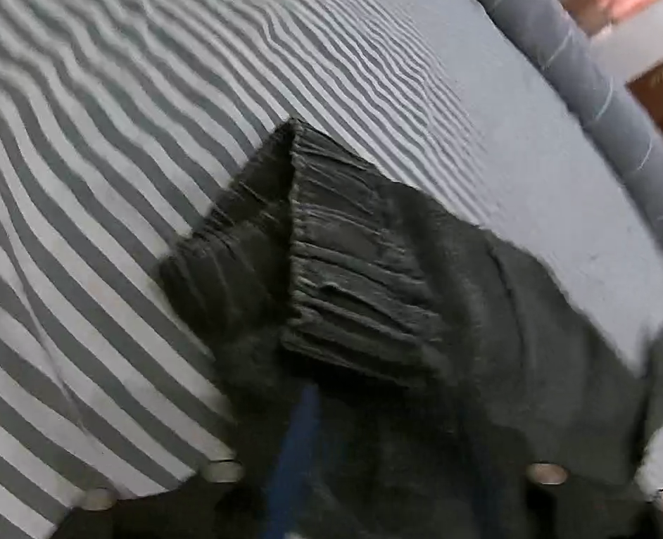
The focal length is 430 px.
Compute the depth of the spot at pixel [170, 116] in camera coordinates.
20.4 centimetres.
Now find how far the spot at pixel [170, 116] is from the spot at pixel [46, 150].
6.9 centimetres.
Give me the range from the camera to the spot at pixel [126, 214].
17.3 centimetres.
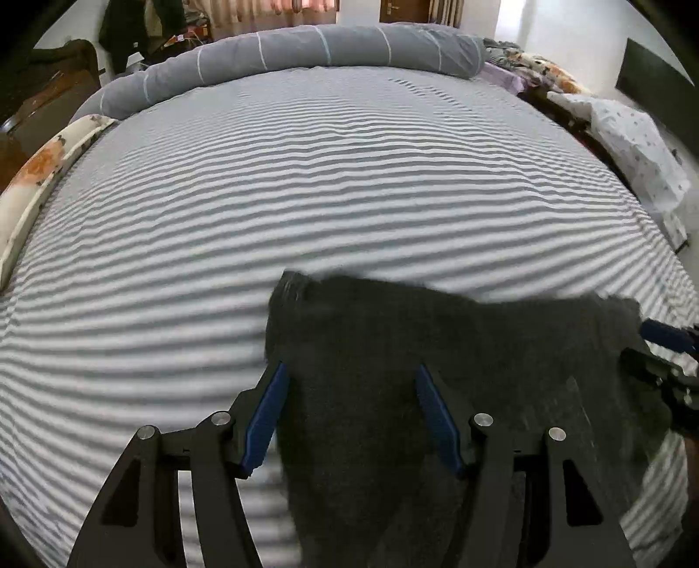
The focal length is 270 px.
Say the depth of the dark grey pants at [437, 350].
13.3 centimetres.
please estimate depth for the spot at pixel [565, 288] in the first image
40.7 centimetres.
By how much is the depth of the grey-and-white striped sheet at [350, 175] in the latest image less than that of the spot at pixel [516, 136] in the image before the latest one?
26.5 centimetres.
